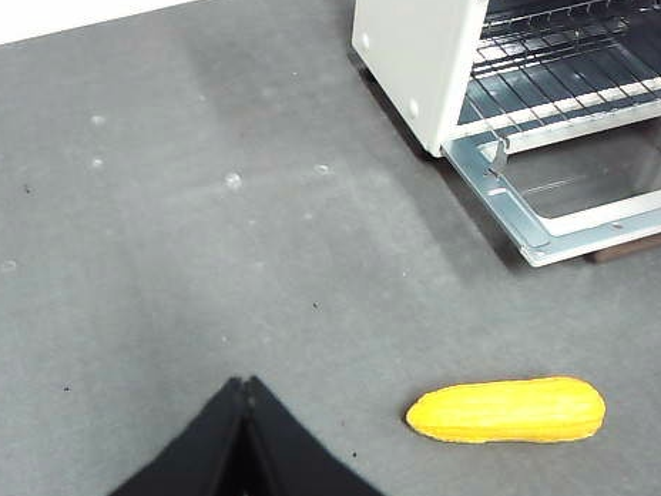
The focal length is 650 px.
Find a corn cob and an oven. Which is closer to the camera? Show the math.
Corn cob: at (506, 411), depth ≈ 45.2 cm
Oven: at (517, 39), depth ≈ 73.9 cm
Compare the depths: 45.2 < 73.9
Answer: corn cob
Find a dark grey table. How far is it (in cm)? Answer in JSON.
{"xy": [61, 281], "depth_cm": 59.0}
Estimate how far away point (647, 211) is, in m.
0.543
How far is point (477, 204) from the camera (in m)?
0.618
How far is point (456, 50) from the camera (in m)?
0.540
